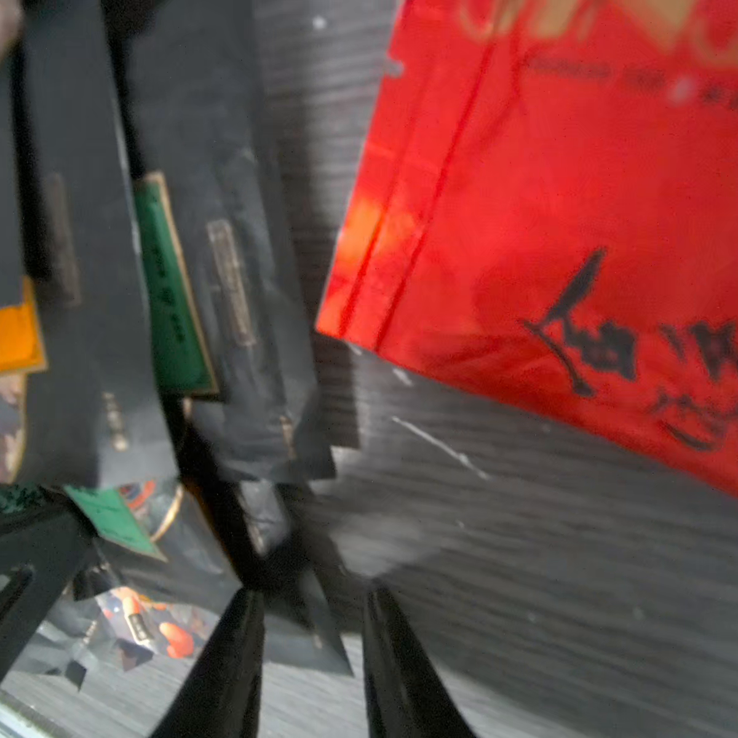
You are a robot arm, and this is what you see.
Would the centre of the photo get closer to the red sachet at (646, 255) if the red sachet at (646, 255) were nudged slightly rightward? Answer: No.
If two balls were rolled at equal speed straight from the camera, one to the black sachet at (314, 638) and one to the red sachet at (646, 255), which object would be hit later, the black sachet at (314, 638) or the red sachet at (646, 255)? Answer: The black sachet.
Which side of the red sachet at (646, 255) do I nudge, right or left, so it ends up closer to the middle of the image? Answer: Right.
